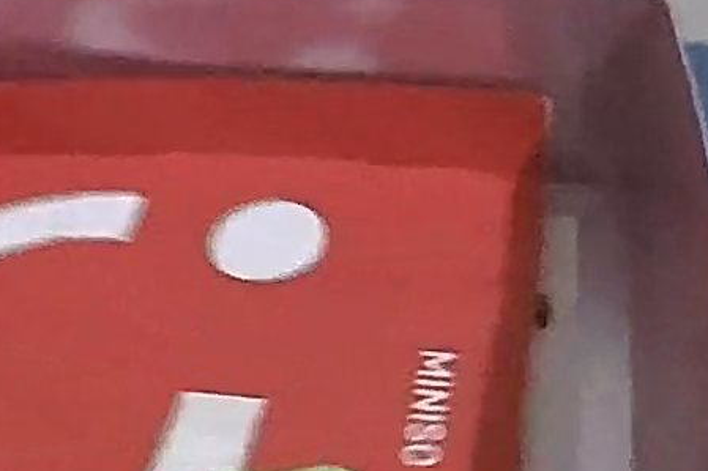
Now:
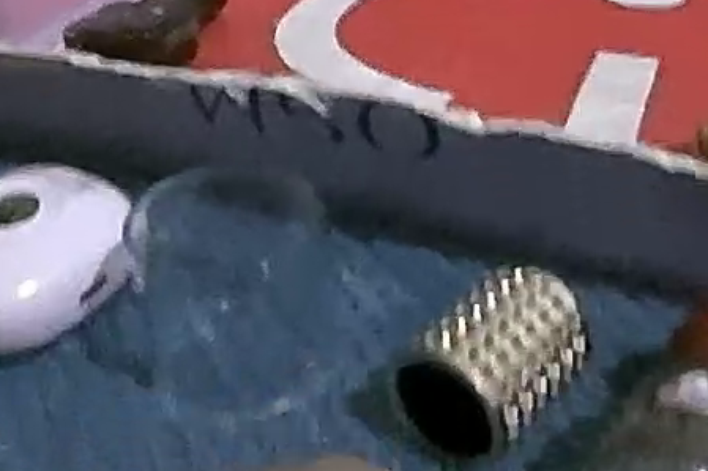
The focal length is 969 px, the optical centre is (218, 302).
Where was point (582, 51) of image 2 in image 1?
[171, 385]
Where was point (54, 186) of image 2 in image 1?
out of view
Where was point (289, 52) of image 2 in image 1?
out of view
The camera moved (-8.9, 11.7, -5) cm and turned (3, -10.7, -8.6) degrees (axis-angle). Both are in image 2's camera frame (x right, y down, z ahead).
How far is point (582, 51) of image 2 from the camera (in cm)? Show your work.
Match in image 1: (171, 385)
Lens distortion: too large to triangulate
Estimated depth ≈ 28.7 cm
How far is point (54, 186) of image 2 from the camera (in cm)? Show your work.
Match in image 1: out of view, so can't triangulate
Estimated depth ≈ 21.2 cm
